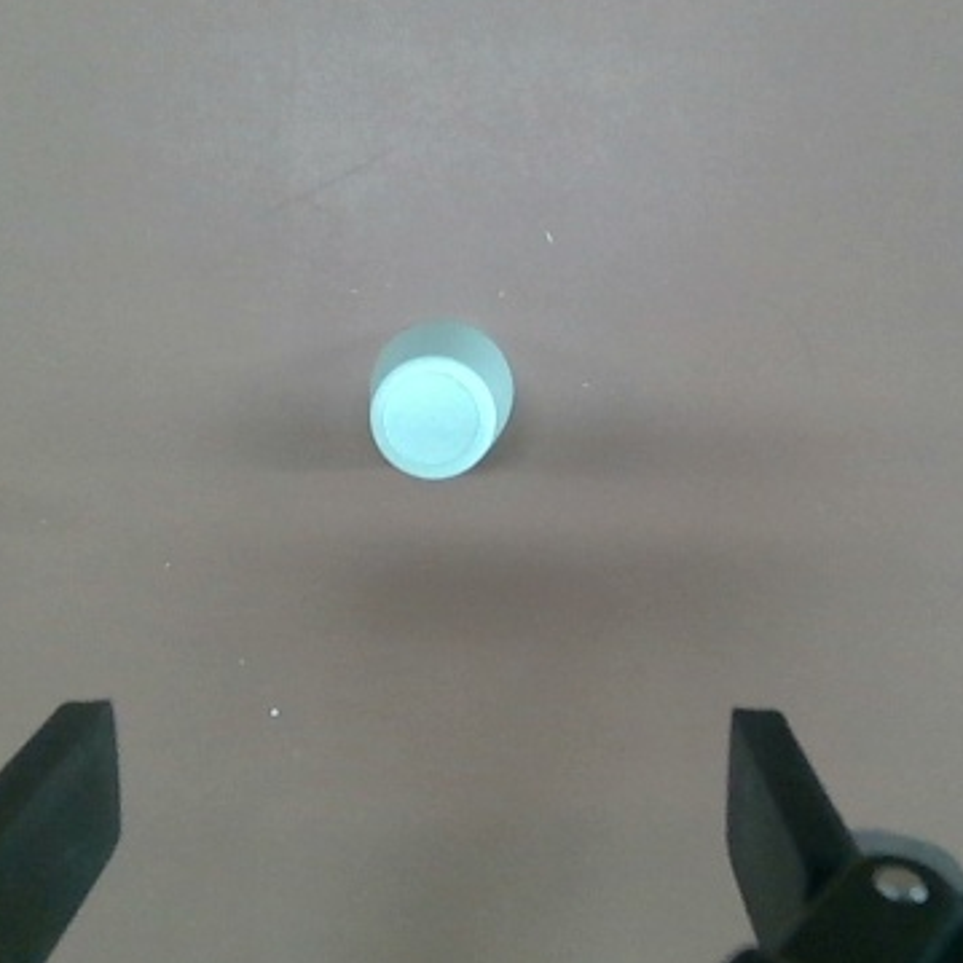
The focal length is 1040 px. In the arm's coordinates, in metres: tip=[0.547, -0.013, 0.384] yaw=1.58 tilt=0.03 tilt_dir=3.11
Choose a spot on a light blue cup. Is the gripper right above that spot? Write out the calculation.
Light blue cup: at (438, 379)
Spot straight below the gripper: (471, 431)
Gap right in the image ≈ -0.015 m
Gap up in the image ≈ 0.024 m
Image right, in the arm's axes = (cos(yaw), sin(yaw)) = (cos(1.58), sin(1.58)) = (-0.009, 1.000)
Image up, in the arm's axes = (-sin(yaw), cos(yaw)) = (-1.000, -0.009)
Move = gap right × image right + gap up × image up = -0.015 × (-0.009, 1.000) + 0.024 × (-1.000, -0.009) = (-0.024, -0.015) m
Goal = tip + move = (0.547, -0.013) + (-0.024, -0.015) = (0.523, -0.028) m
Length of the move = √((-0.024)² + (-0.015)²) = 0.028 m
Lined up (within 0.02 m)? 0.028 ≥ 0.02, so no
